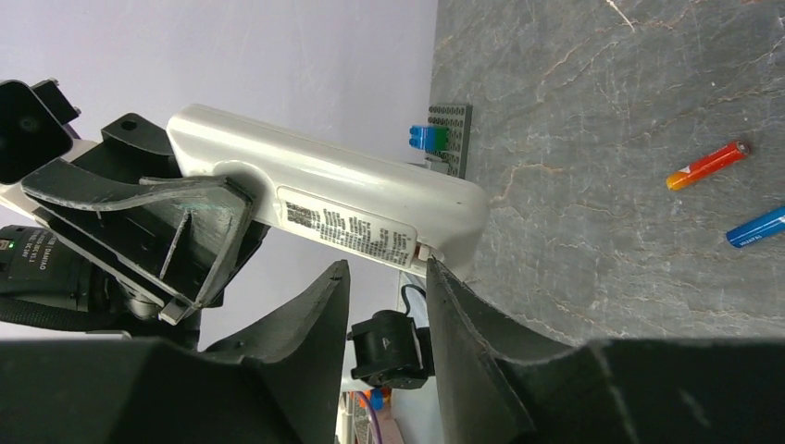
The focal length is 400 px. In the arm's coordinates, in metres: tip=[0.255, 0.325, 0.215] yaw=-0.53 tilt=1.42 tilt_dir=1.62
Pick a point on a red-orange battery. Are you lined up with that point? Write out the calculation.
Red-orange battery: pixel (734, 152)
Going straight down, the gripper lands at: (467, 267)
Offset right in the picture ≈ -0.005 m, after correcting for the viewing angle (in raw pixels, the point is right of the landing spot)
Offset up in the picture ≈ 0.060 m
Picture right, in the arm's axes = (cos(yaw), sin(yaw)) = (cos(-0.53), sin(-0.53)) = (0.863, -0.506)
Picture up, in the arm's axes = (-sin(yaw), cos(yaw)) = (0.506, 0.863)
Move = offset right × picture right + offset up × picture up = -0.005 × (0.863, -0.506) + 0.060 × (0.506, 0.863) = (0.026, 0.054) m
Goal = tip + move = (0.255, 0.325) + (0.026, 0.054) = (0.281, 0.379) m
Distance to move = √(0.026² + 0.054²) = 0.060 m
Lined up (within 0.02 m)? 0.060 ≥ 0.02, so no
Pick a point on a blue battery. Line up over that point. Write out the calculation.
Blue battery: pixel (766, 226)
Going straight down, the gripper lands at: (467, 267)
Offset right in the picture ≈ 0.005 m
Offset up in the picture ≈ 0.019 m
Picture right, in the arm's axes = (cos(yaw), sin(yaw)) = (cos(-0.53), sin(-0.53)) = (0.863, -0.506)
Picture up, in the arm's axes = (-sin(yaw), cos(yaw)) = (0.506, 0.863)
Move = offset right × picture right + offset up × picture up = 0.005 × (0.863, -0.506) + 0.019 × (0.506, 0.863) = (0.014, 0.014) m
Goal = tip + move = (0.255, 0.325) + (0.014, 0.014) = (0.269, 0.339) m
Distance to move = √(0.014² + 0.014²) = 0.01980 m
Lined up already (within 0.02 m)? 0.01980 < 0.02, so yes
